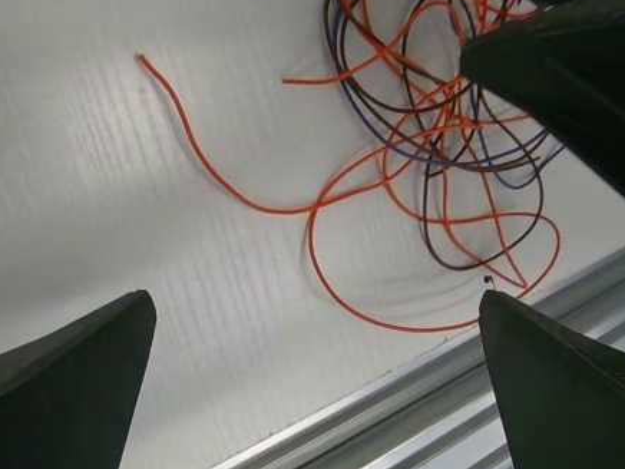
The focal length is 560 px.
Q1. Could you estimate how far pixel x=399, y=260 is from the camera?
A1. About 266 millimeters.

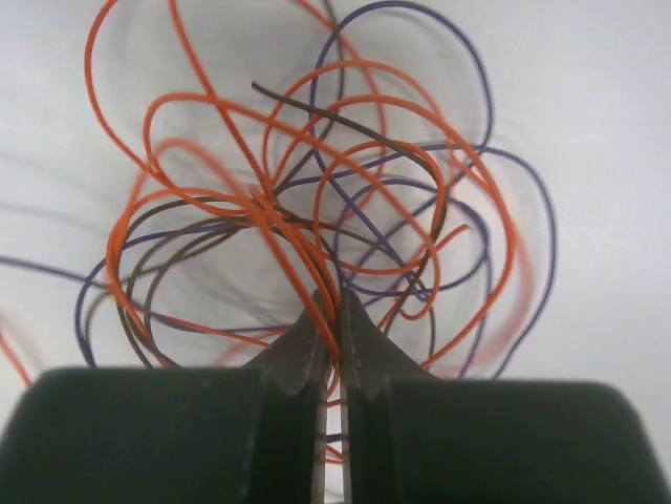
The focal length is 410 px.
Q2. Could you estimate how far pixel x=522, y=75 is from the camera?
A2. About 151 millimeters.

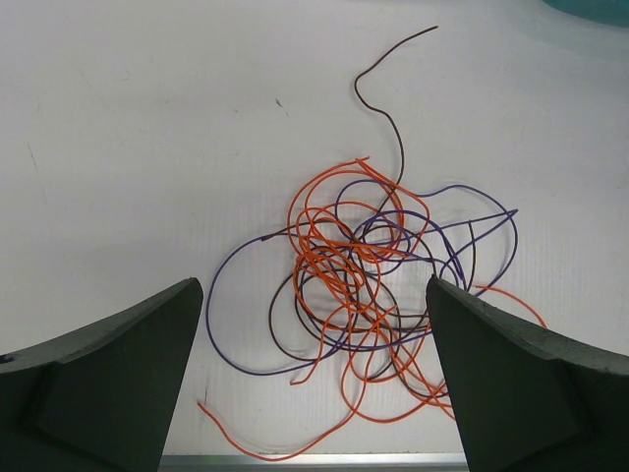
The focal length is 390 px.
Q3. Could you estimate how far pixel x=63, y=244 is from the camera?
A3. About 286 millimeters.

